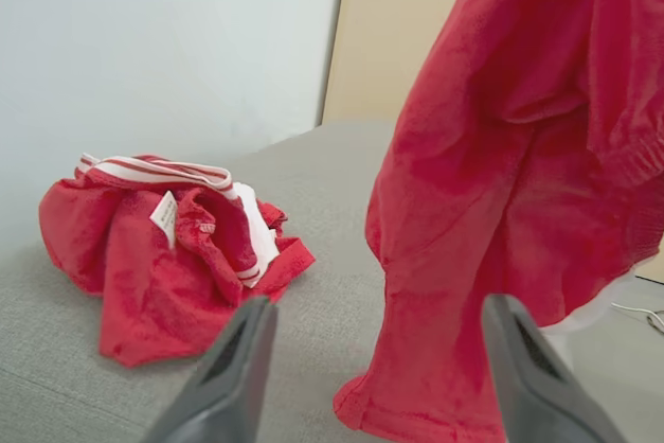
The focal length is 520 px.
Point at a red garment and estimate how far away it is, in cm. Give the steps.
Pixel: (528, 191)
Edges: (408, 98), (663, 230)
Apparent size = sqrt((663 - 408)^2 + (230 - 98)^2) = 287 px
Actual size: about 11.7 cm
Distance from the camera = focal length * actual size / apparent size = 520 * 11.7 / 287 = 21.2 cm
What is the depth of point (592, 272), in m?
0.227
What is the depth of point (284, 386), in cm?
36.7
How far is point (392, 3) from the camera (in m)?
1.331
